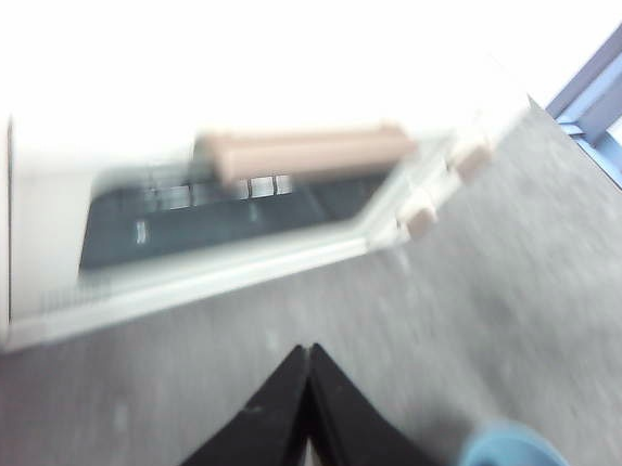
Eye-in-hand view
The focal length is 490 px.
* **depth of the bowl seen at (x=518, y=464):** 390 mm
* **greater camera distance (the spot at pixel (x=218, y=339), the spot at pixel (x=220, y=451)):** The spot at pixel (x=218, y=339)
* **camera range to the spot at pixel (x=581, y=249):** 728 mm
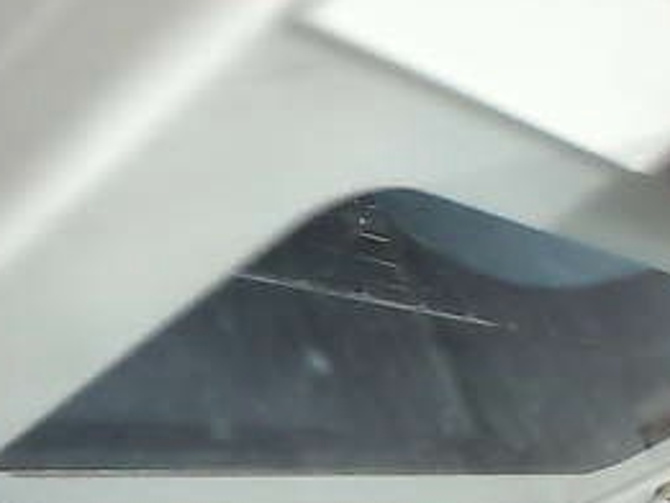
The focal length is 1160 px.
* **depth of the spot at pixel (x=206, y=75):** 115 mm
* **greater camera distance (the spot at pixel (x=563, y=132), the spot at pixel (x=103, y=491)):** The spot at pixel (x=103, y=491)
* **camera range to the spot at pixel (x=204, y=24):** 109 mm
